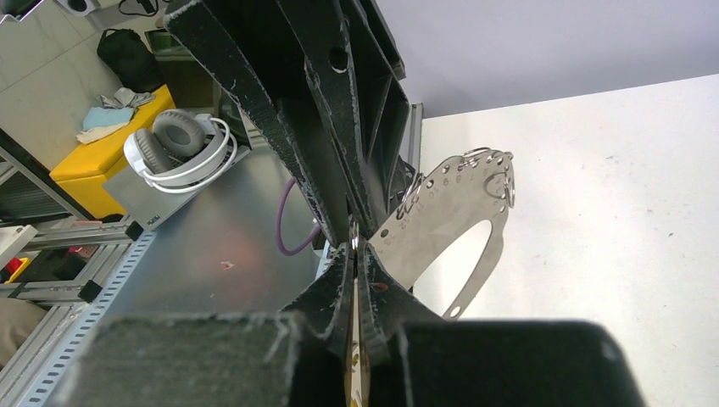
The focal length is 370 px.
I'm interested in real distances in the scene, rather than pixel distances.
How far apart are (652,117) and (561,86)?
17.5 centimetres

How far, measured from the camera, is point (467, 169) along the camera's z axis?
0.174 metres

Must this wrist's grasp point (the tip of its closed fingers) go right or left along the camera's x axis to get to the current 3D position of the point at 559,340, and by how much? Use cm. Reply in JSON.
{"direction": "right", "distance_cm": 1.9}

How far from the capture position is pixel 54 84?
2175mm

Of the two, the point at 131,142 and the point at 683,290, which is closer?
the point at 683,290

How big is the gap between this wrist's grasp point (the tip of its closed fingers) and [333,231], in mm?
25

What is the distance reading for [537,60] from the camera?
2.069 feet

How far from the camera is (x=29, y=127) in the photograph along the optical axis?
203.8 centimetres

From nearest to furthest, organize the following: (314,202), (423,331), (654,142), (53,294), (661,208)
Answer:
(423,331)
(314,202)
(661,208)
(654,142)
(53,294)

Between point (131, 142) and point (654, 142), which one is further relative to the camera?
point (131, 142)

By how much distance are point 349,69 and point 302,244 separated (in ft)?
1.326

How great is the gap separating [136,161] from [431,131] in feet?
1.781

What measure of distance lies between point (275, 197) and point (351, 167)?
481 millimetres

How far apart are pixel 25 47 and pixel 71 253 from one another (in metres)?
2.162

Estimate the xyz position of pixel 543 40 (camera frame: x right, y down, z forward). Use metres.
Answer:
(0.306, -0.277, 0.605)

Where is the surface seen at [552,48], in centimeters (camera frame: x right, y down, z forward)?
(32.5, -26.7, 61.3)

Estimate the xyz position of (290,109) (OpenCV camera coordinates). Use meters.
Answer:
(-0.031, -0.043, 0.161)

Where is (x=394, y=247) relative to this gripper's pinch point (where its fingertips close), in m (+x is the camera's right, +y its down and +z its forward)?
(0.017, 0.001, 0.016)

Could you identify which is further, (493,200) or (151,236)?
(151,236)

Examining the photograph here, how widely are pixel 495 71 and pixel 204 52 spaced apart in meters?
0.623

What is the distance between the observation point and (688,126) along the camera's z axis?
486 millimetres

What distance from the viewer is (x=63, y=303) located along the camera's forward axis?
58.1cm

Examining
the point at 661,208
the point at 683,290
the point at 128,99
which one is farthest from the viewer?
the point at 128,99

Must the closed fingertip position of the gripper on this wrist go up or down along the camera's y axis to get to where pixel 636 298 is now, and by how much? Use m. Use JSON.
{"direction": "down", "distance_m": 0.071}

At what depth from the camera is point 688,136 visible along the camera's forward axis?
1.552 feet

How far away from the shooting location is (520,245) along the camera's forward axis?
427 mm

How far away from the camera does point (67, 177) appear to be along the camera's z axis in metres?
2.038
